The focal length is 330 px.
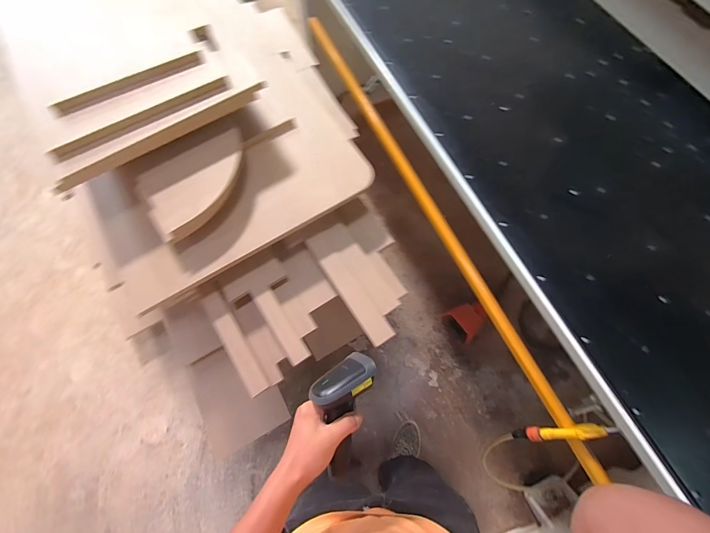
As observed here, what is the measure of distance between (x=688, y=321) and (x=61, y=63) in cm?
130.3

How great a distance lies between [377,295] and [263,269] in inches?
11.08

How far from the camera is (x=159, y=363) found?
161.7 centimetres

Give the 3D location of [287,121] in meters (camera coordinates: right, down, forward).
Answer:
(-0.170, -0.363, 0.830)

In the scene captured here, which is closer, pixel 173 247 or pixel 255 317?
pixel 173 247

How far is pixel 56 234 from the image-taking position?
1.72m

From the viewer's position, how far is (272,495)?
0.42 metres

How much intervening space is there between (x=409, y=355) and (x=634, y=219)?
1.05 metres

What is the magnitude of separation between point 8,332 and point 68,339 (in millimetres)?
310

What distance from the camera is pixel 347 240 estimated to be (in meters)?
0.82

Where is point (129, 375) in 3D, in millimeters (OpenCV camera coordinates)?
(-1074, 517, 1579)

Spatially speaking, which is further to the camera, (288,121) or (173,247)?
(288,121)

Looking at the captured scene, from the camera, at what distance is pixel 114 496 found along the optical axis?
142.3 centimetres

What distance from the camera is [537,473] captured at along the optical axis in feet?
4.21

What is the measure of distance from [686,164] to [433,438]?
1214 millimetres

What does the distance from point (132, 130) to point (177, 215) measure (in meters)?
0.19

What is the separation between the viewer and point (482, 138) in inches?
29.23

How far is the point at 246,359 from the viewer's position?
28.75 inches

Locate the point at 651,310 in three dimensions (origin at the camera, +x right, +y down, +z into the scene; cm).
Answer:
(53.3, 7.8, 59.7)

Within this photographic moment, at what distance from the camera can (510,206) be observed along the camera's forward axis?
0.68 meters

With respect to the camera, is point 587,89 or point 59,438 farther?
point 59,438

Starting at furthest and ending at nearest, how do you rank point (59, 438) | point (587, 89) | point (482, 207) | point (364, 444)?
point (59, 438)
point (364, 444)
point (587, 89)
point (482, 207)

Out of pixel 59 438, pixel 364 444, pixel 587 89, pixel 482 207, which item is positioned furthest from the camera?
pixel 59 438
